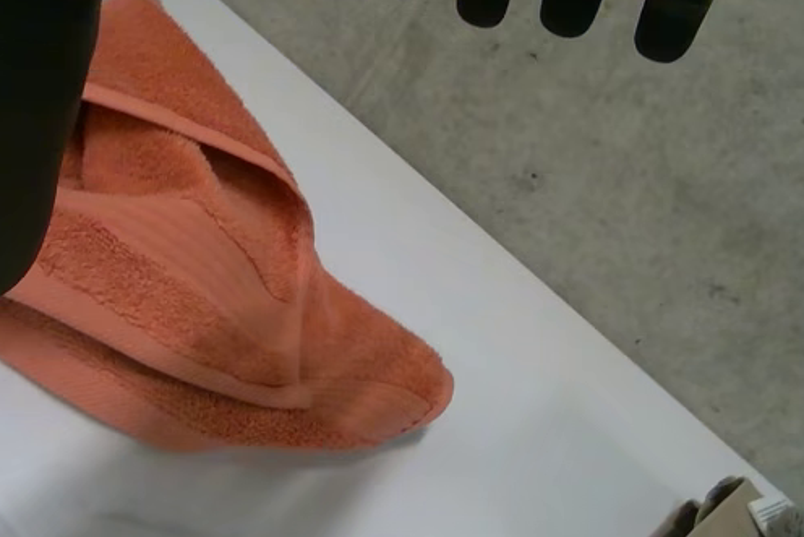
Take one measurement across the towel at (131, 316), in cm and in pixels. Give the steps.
Physical span ≈ 15.0 cm
Endpoints: (42, 386), (298, 188)
Span in the image = sqrt((298 - 42)^2 + (386 - 188)^2) = 324 px
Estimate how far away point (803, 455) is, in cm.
59.7
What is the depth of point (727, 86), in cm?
55.9
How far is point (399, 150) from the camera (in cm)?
70.6
